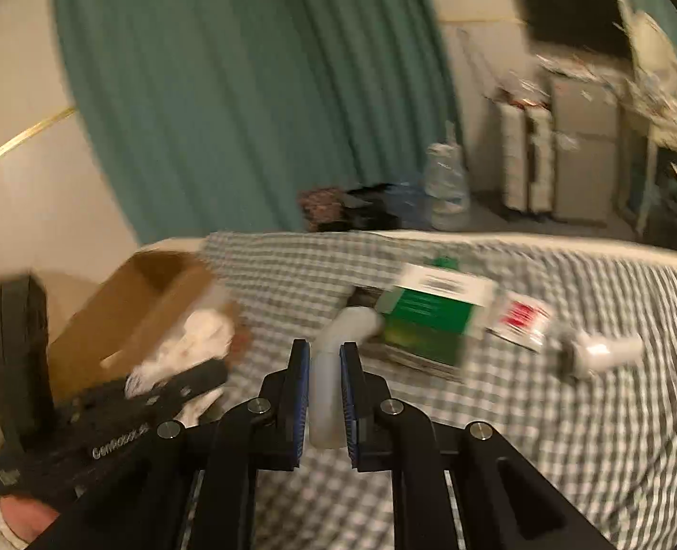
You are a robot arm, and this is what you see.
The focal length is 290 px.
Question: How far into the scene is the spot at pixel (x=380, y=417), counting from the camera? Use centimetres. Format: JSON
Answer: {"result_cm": 7.4}

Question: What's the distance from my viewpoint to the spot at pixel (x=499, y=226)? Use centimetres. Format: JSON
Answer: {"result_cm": 143.6}

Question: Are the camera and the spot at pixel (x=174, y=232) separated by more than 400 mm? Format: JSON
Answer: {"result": true}

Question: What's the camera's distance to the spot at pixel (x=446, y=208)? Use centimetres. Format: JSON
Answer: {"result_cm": 143.1}

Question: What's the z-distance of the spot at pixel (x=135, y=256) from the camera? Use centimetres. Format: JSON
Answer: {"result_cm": 40.8}

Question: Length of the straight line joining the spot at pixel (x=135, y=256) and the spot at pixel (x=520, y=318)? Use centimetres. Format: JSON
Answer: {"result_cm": 56.5}

